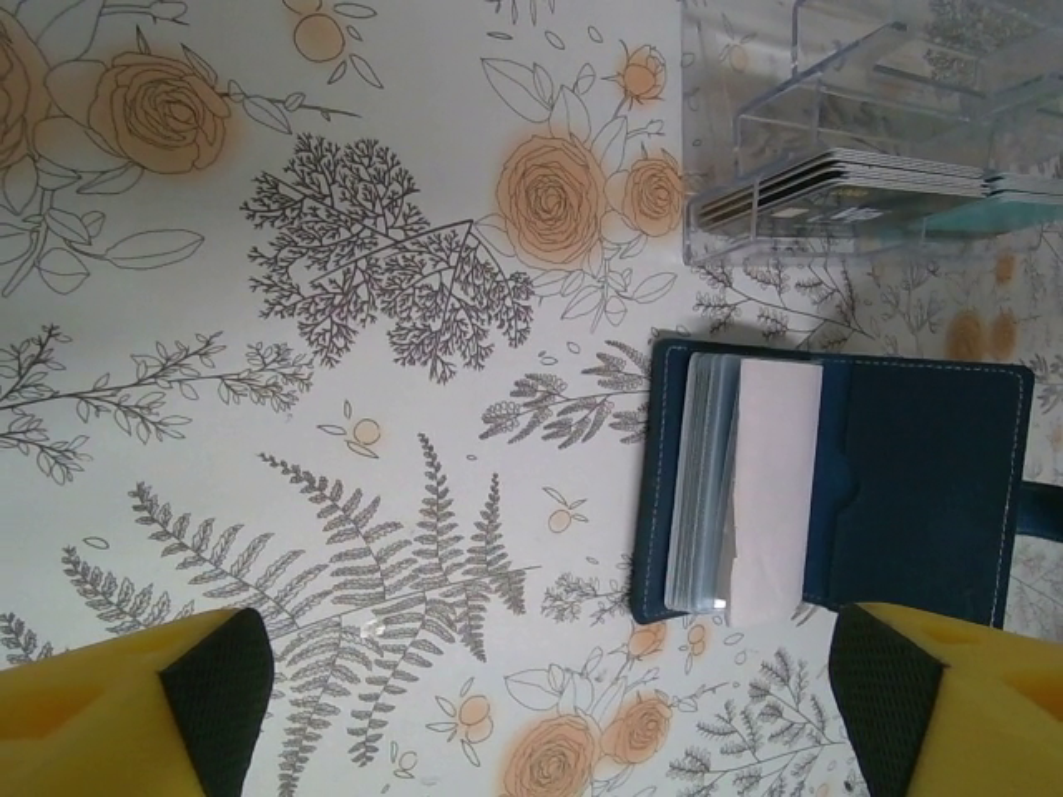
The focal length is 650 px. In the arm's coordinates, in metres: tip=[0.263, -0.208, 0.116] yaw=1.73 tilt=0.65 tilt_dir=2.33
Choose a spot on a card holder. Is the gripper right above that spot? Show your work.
Card holder: at (920, 439)
Where the gripper would land: (352, 492)
Error right in the image: about 0.199 m
Error up in the image: about 0.002 m
Image right, in the arm's axes = (cos(yaw), sin(yaw)) = (cos(1.73), sin(1.73)) = (-0.159, 0.987)
Image up, in the arm's axes = (-sin(yaw), cos(yaw)) = (-0.987, -0.159)
Move = error right * image right + error up * image up = 0.199 * (-0.159, 0.987) + 0.002 * (-0.987, -0.159) = (-0.034, 0.196) m
New position = tip + move = (0.263, -0.208) + (-0.034, 0.196) = (0.229, -0.012) m
Distance to move = sqrt((-0.034)^2 + 0.196^2) = 0.199 m
Lined up (within 0.02 m)? 0.199 >= 0.02, so no
